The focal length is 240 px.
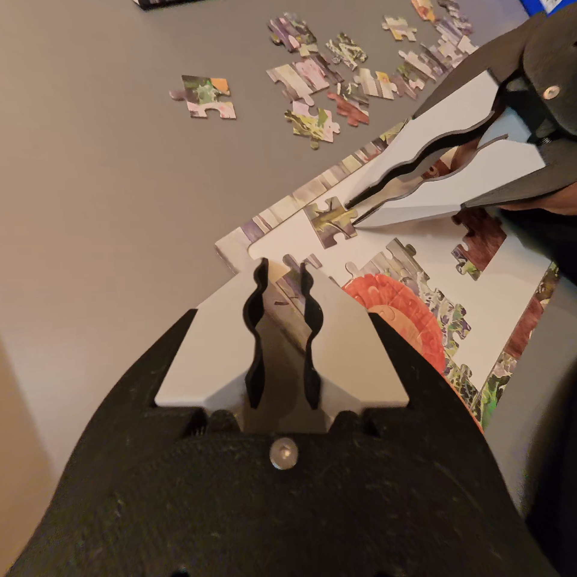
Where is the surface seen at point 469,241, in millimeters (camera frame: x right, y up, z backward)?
(161, 42, -215)

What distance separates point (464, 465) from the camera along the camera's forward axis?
0.171 feet

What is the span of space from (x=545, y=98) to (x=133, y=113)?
23.2 centimetres

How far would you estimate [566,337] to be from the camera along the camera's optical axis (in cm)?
22.2

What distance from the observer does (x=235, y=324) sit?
0.291 feet

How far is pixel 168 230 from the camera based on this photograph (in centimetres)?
14.2

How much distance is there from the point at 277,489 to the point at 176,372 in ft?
0.139

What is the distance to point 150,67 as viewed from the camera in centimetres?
16.4

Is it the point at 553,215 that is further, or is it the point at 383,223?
the point at 553,215

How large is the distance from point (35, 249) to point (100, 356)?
6.3 cm

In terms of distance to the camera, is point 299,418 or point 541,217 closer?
point 299,418

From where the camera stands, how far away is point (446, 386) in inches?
2.68

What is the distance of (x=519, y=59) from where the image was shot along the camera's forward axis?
131mm

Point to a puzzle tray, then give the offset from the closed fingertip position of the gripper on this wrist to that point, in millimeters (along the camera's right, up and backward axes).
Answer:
(281,237), offset (-5, 20, -10)

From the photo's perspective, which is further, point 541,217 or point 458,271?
point 541,217

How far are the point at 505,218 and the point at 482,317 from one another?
0.116m

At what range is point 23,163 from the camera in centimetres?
12.8

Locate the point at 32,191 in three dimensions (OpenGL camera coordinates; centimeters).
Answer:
(-13.4, 5.1, -12.6)
